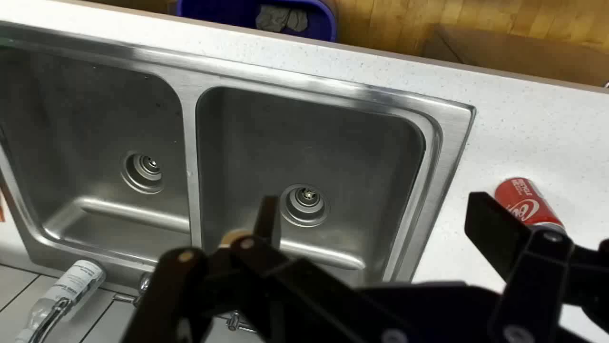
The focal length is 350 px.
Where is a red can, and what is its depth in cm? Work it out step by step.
Position in the image: (521, 202)
Endpoints: (503, 181), (551, 223)
Span in pixels = sqrt((551 - 503)**2 + (223 - 181)**2) = 64 px
Actual span ~ 8.3 cm
Depth = focal length * actual span / span in pixels = 350 * 8.3 / 64 = 45.4 cm
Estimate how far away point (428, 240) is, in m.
0.576
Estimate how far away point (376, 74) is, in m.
0.473
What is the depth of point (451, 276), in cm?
60.8
